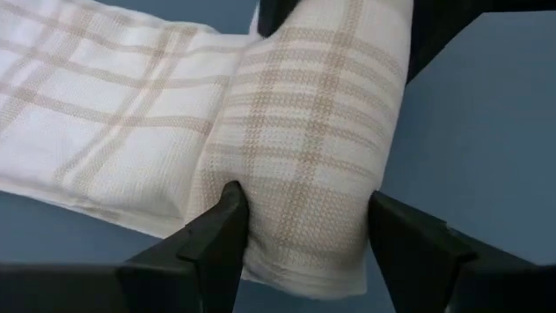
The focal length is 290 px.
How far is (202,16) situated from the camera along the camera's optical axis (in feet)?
0.55

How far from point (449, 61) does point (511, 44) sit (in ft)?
0.15

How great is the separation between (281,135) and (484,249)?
0.208 feet

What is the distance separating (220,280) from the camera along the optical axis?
2.94 inches

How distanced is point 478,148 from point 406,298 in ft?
0.33

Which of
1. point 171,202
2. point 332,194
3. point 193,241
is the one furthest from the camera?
point 171,202

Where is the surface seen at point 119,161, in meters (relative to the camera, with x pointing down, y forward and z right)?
(0.002, 0.132, -0.074)

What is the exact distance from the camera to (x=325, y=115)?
9.6 centimetres

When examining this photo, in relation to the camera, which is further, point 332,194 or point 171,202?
point 171,202

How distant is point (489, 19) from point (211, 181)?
0.20m

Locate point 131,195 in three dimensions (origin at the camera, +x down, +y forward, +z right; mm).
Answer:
(17, 128, -66)

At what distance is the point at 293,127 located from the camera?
0.10m

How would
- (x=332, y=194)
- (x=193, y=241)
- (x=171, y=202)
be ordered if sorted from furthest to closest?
(x=171, y=202) → (x=332, y=194) → (x=193, y=241)

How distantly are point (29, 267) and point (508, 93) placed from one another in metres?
0.20

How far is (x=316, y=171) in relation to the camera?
9.4 cm

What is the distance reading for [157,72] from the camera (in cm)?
15.5

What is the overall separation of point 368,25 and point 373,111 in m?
0.03

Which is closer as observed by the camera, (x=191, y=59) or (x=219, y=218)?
(x=219, y=218)

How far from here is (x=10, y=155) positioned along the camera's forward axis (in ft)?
0.44

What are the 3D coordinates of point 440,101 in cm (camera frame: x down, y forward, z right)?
(-2.9, 14.8, 8.5)

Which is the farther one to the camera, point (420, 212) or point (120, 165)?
point (120, 165)

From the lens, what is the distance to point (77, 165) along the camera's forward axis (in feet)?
0.44

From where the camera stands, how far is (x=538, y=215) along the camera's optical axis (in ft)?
0.42
